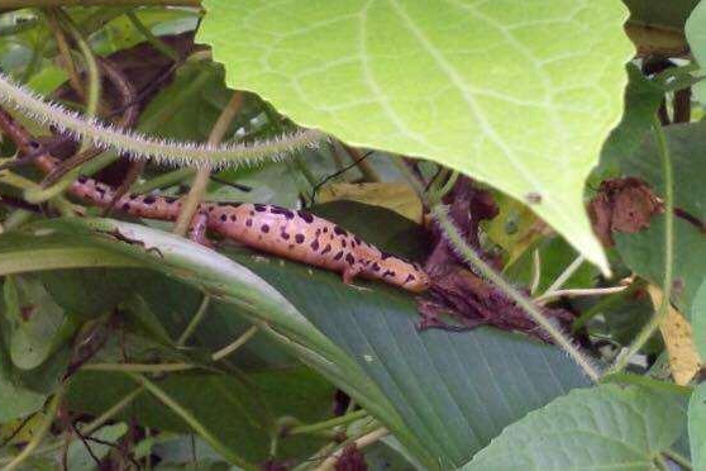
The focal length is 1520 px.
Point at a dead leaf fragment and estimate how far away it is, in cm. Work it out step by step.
Pixel: (677, 341)
Endpoints: (653, 284), (690, 381)
Size in pixels = sqrt((690 - 653)**2 + (381 - 284)**2) = 104 px
True size ~ 3.0 cm
Distance = focal length * true size / size in pixels = 1520 * 3.0 / 104 = 43.8 cm
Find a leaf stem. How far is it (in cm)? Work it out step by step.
Pixel: (667, 257)
Endpoints: (624, 369), (659, 120)
Size in pixels = sqrt((659 - 624)**2 + (369 - 120)**2) = 251 px
True size ~ 7.2 cm
Distance = focal length * true size / size in pixels = 1520 * 7.2 / 251 = 43.6 cm
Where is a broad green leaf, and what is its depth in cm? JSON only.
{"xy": [442, 47], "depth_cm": 32.5}
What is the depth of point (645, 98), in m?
0.432
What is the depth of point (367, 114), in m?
0.302
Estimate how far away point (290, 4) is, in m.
0.351
